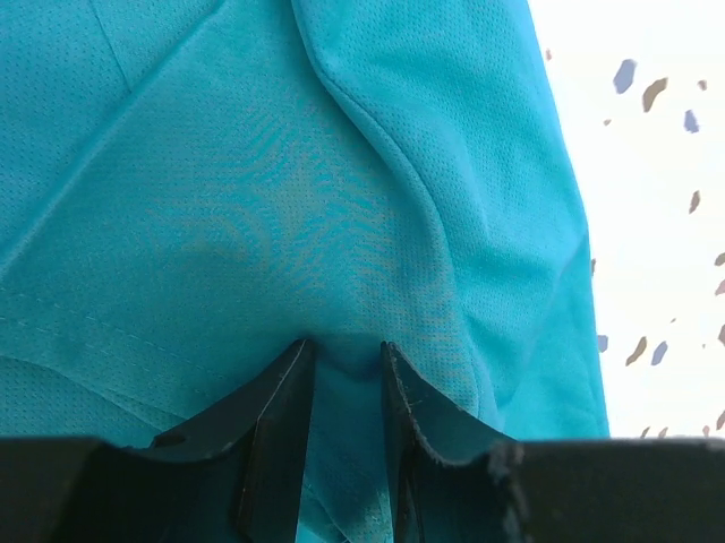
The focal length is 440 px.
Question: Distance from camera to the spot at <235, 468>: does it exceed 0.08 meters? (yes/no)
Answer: no

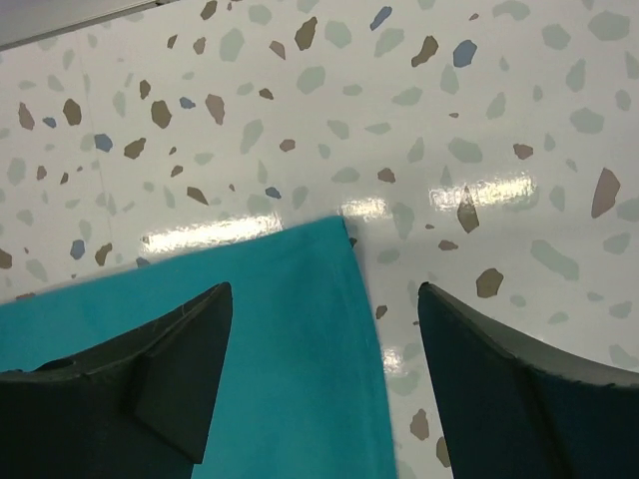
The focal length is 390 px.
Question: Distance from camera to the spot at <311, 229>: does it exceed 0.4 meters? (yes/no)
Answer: no

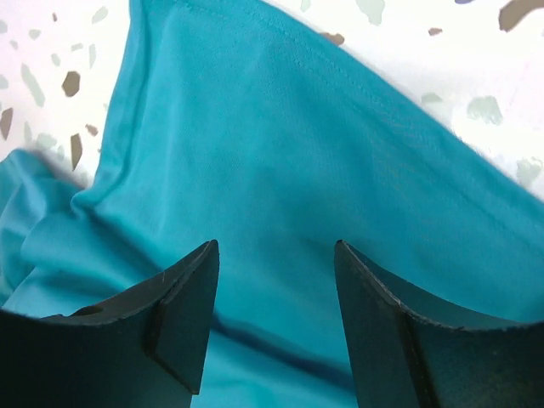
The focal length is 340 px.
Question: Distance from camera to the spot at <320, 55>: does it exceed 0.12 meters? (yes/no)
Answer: yes

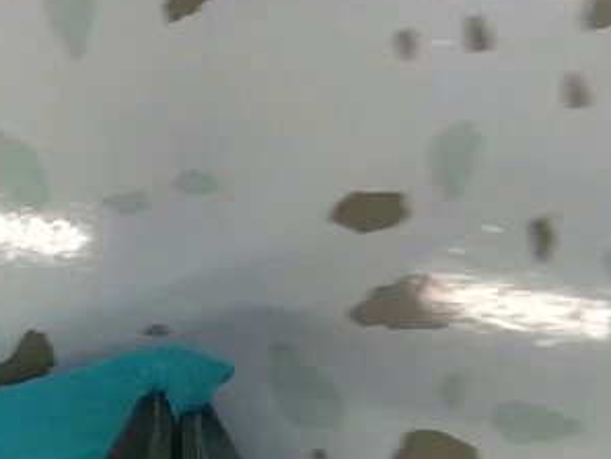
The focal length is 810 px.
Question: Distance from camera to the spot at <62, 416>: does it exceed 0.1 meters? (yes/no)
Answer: yes

